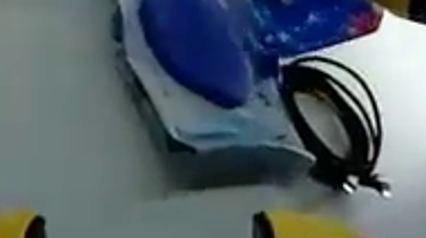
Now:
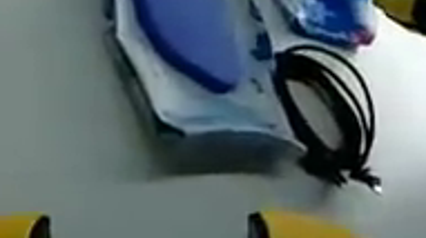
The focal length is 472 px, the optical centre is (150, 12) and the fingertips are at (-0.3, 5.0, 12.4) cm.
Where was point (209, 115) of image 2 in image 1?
[220, 131]
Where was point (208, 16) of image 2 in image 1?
[215, 34]
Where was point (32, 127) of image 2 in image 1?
[47, 151]
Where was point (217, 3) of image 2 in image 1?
[223, 20]
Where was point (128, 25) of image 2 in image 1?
[136, 47]
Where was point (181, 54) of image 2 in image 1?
[190, 73]
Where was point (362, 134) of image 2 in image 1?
[370, 141]
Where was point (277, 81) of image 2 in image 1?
[284, 93]
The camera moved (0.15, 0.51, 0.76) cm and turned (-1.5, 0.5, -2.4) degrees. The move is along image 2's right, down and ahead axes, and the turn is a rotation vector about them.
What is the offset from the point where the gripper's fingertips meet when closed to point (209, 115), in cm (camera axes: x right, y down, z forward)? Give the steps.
Match in image 1: (220, 131)
Lens distortion: small
Without the rotation = (220, 131) rotated by (1.5, -0.5, 2.4) degrees = (211, 121)
Shift in y = 121 − 115 = 6 px, too small to triangulate
Depth ≈ 25.7 cm
Right of the camera = (x − centre x) × depth / focal length = (209 − 150) × 25.7 / 472 = 3.2 cm
Down from the camera = (y − centre y) × depth / focal length = (115 − 12) × 25.7 / 472 = 5.6 cm
From the fingertips = (right, down, depth) − fingertips = (3.2, 5.6, 25.7) − (-0.3, 5.0, 12.4) = (3.5, 0.6, 13.3) cm
Between the fingers? no
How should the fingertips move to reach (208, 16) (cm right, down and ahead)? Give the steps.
Match in image 1: (215, 34)
Lens distortion: small
Without the rotation = (215, 34) rotated by (1.5, -0.5, 2.4) degrees = (210, 24)
Shift in y = 24 − 16 = 8 px, too small to triangulate
Depth ≈ 31.2 cm
Right of the camera = (x − centre x) × depth / focal length = (208 − 150) × 31.2 / 472 = 3.8 cm
Down from the camera = (y − centre y) × depth / focal length = (16 − 12) × 31.2 / 472 = 0.3 cm
From the fingertips = (right, down, depth) − fingertips = (3.8, 0.3, 31.2) − (-0.3, 5.0, 12.4) = (4.1, -4.7, 18.8) cm
Between the fingers? no
